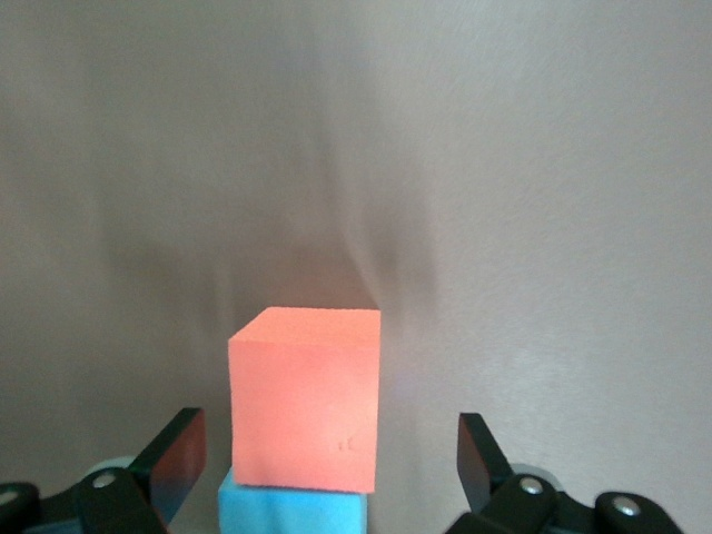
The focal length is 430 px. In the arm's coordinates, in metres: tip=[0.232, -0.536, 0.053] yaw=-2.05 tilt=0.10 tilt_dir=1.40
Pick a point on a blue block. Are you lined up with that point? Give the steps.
Blue block: at (290, 507)
Spot straight below the gripper: (332, 434)
Error right in the picture ≈ -0.018 m
Error up in the picture ≈ -0.033 m
Picture right, in the arm's axes = (cos(yaw), sin(yaw)) = (cos(-2.05), sin(-2.05)) = (-0.461, -0.887)
Picture up, in the arm's axes = (-sin(yaw), cos(yaw)) = (0.887, -0.461)
Move = error right · picture right + error up · picture up = -0.018 · (-0.461, -0.887) + (-0.033) · (0.887, -0.461) = (-0.021, 0.031) m
Target = tip + move = (0.232, -0.536) + (-0.021, 0.031) = (0.211, -0.505) m
Distance to move = √((-0.021)² + 0.031²) = 0.037 m
Lined up (within 0.02 m)? 0.037 ≥ 0.02, so no
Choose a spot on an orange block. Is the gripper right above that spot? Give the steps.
Orange block: at (306, 401)
Spot straight below the gripper: (332, 434)
Error right in the picture ≈ -0.008 m
Error up in the picture ≈ 0.014 m
Picture right, in the arm's axes = (cos(yaw), sin(yaw)) = (cos(-2.05), sin(-2.05)) = (-0.461, -0.887)
Picture up, in the arm's axes = (-sin(yaw), cos(yaw)) = (0.887, -0.461)
Move = error right · picture right + error up · picture up = -0.008 · (-0.461, -0.887) + 0.014 · (0.887, -0.461) = (0.016, 0.001) m
Target = tip + move = (0.232, -0.536) + (0.016, 0.001) = (0.248, -0.535) m
Distance to move = √(0.016² + 0.001²) = 0.016 m
Lined up (within 0.02 m)? 0.016 < 0.02, so yes
